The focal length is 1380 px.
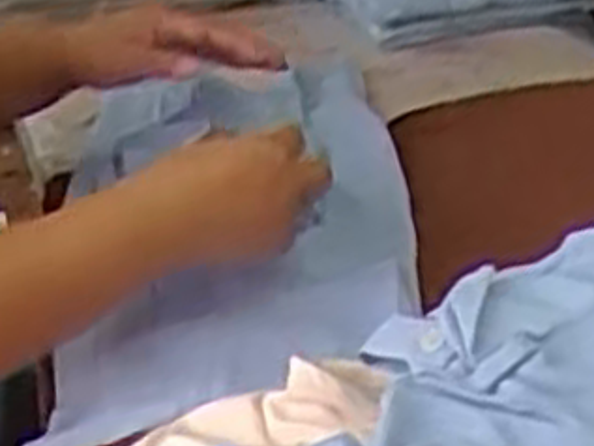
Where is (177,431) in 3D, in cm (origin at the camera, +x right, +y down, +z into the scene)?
(-5.0, 8.7, 57.7)

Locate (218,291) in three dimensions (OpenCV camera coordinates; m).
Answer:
(-0.044, 0.038, 0.778)

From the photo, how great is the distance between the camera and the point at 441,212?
105.2 centimetres

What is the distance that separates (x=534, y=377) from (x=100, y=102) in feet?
1.898

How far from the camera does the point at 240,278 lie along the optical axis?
78.6 cm

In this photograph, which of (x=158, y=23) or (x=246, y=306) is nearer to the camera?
(x=246, y=306)

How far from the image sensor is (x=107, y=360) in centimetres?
74.4

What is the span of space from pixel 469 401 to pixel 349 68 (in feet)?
2.218

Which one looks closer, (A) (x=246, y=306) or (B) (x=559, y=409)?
(B) (x=559, y=409)

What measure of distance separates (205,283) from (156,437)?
0.210 meters

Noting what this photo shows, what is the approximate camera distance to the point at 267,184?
76.4 cm

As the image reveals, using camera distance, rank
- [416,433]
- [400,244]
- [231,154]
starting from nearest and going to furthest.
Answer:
[416,433]
[231,154]
[400,244]

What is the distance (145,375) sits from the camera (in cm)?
74.4

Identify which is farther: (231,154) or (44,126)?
(44,126)

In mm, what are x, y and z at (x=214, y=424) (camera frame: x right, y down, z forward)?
(-34, 83, 575)

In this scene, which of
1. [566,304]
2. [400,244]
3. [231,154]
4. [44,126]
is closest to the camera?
[566,304]

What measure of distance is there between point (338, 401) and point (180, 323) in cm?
23.2

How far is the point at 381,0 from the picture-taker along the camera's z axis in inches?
48.66

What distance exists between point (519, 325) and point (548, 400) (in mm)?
39

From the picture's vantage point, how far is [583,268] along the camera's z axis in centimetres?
57.7

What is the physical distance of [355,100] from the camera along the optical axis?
1131 mm

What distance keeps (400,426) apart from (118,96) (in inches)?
21.44

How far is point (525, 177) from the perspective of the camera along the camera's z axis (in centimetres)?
108.3
